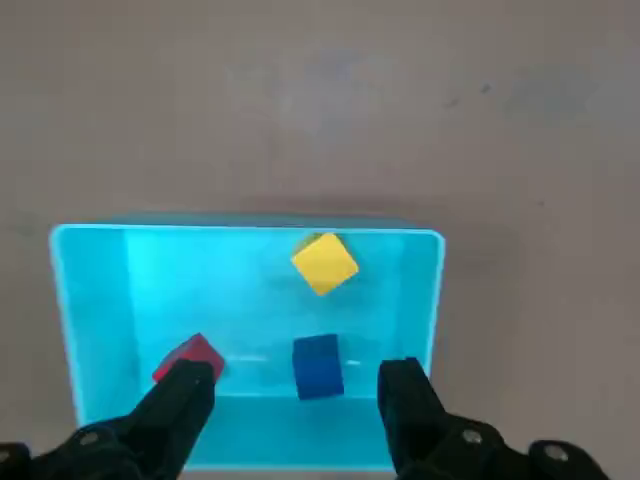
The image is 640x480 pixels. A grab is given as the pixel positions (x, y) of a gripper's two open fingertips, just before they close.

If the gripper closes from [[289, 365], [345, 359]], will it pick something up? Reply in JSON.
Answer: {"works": true}

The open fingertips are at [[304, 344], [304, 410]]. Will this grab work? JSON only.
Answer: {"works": false, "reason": "blocked"}

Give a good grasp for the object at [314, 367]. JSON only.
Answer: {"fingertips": [[286, 369], [349, 360]]}

